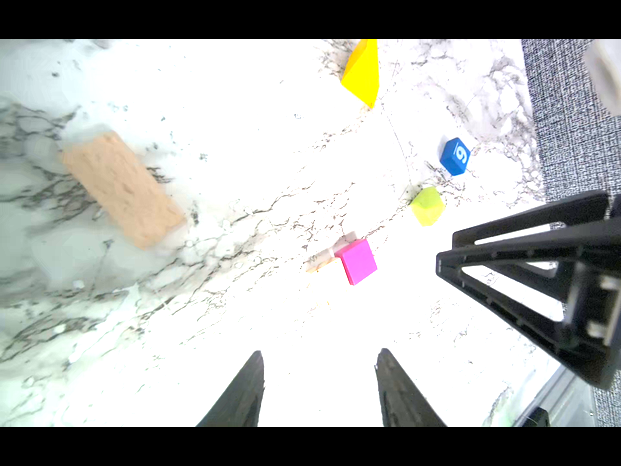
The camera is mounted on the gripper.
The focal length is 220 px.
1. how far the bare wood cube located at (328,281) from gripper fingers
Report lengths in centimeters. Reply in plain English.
Roughly 8.6 centimetres.
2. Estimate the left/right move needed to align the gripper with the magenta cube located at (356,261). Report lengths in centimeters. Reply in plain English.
Approximately 3.5 centimetres to the right.
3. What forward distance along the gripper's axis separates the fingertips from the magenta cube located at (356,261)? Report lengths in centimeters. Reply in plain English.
9.9 centimetres forward.
